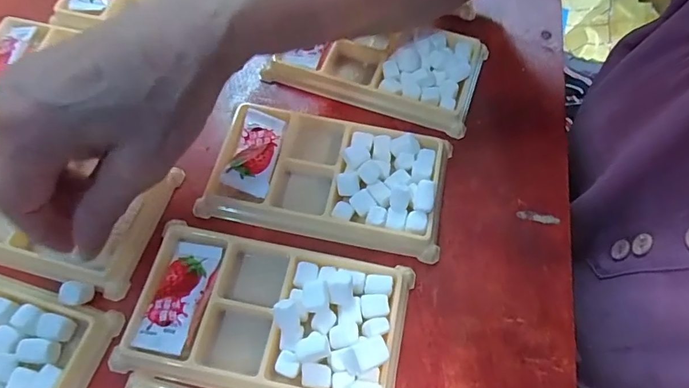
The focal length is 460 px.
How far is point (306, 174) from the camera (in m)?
0.257
